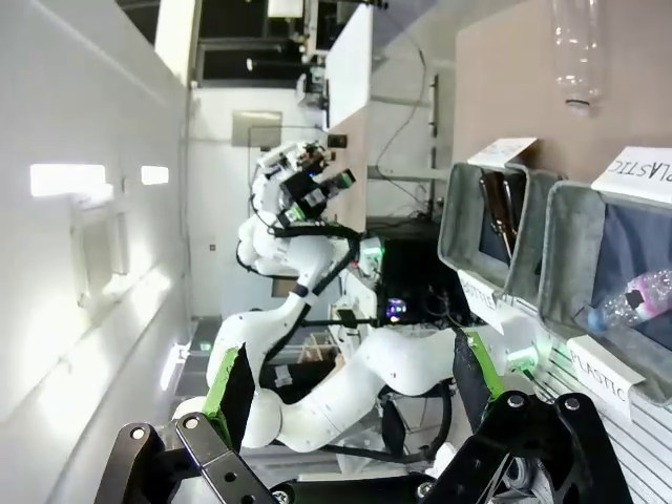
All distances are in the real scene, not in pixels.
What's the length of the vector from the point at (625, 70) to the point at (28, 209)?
2.44 metres

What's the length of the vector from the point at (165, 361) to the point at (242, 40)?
4.74 metres

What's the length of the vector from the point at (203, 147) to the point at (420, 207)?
3.94 metres

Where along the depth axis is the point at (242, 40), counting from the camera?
5.14 metres

